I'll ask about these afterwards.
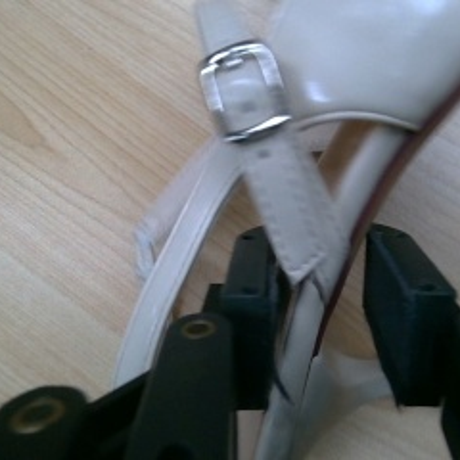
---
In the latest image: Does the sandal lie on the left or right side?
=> Right.
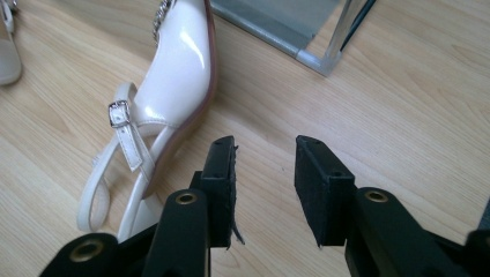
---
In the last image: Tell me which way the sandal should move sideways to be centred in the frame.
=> Right.
